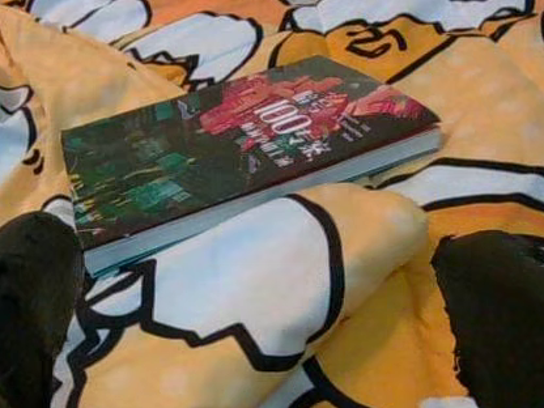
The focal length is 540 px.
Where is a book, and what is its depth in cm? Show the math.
Position in the image: (238, 145)
Edges: (75, 204), (403, 95)
Span in the image = sqrt((403 - 75)^2 + (204 - 95)^2) = 346 px
Real span ≈ 19.6 cm
Depth = focal length * real span / span in the image = 540 * 19.6 / 346 = 30.6 cm
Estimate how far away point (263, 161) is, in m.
0.288
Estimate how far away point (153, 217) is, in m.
0.264
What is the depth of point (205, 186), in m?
0.279
